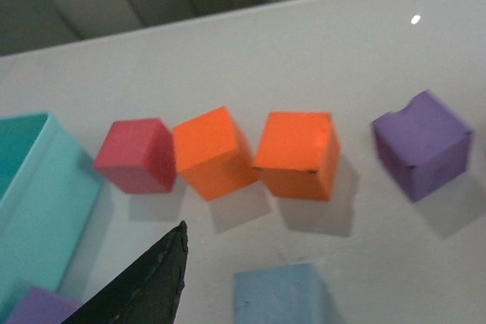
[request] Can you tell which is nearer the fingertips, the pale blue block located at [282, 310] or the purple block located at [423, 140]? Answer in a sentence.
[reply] Of the two candidates, the pale blue block located at [282, 310] and the purple block located at [423, 140], the one nearest the TCP is the pale blue block.
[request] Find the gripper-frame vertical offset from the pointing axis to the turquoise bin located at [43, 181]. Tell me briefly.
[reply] Go 15.4 centimetres down.
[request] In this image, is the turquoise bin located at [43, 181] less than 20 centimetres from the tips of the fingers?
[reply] No
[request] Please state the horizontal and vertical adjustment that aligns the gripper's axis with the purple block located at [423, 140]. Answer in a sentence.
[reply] It's 9.0 centimetres right and 8.6 centimetres down in the gripper's frame.
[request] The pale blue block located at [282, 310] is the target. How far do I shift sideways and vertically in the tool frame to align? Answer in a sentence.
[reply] It's 2.1 centimetres left and 16.3 centimetres down in the gripper's frame.
